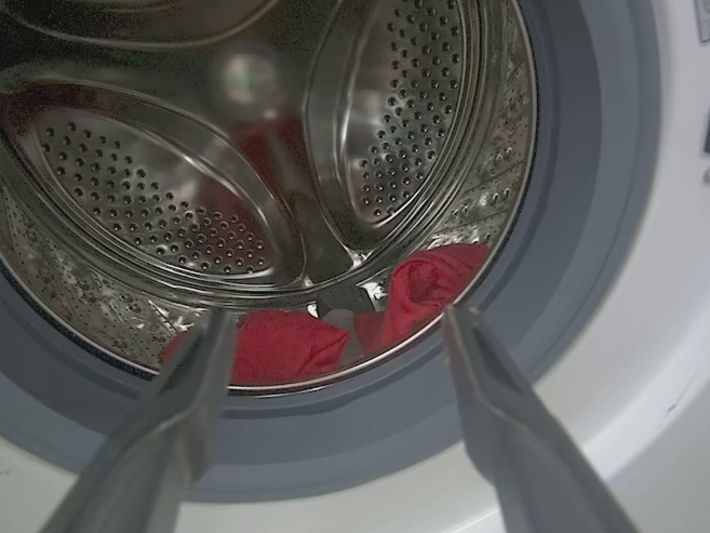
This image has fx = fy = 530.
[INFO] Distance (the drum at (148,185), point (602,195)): 51.1 cm
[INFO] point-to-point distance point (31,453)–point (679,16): 35.4 cm
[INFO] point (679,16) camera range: 21.8 cm
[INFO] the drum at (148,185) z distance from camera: 61.5 cm
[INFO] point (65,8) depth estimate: 52.0 cm
